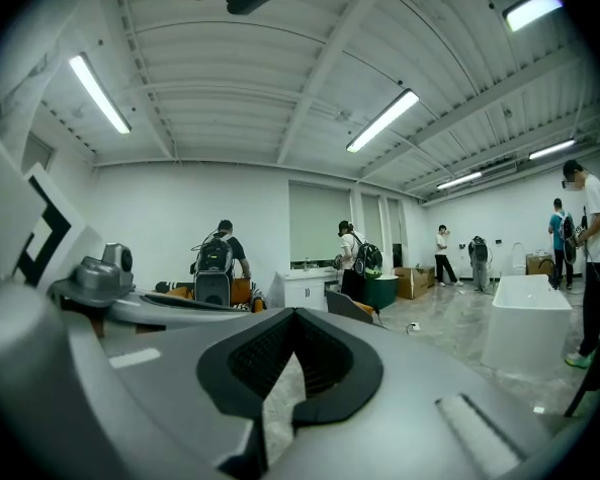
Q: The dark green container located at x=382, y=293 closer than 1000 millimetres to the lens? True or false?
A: false
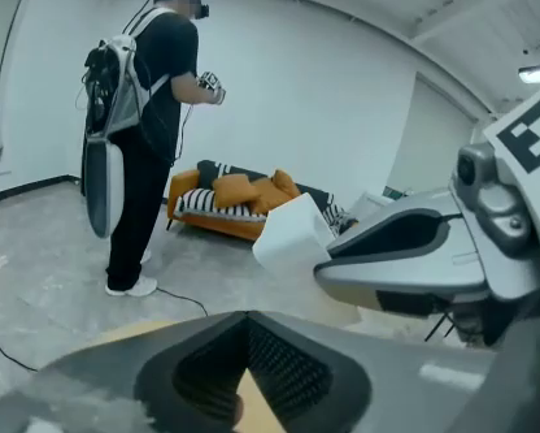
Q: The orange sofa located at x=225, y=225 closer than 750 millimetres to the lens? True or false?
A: false
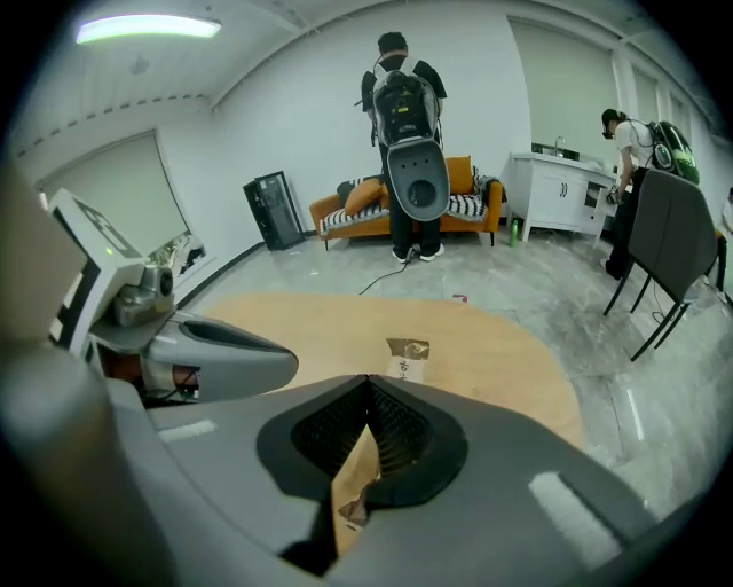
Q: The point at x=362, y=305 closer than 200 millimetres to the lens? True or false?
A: false
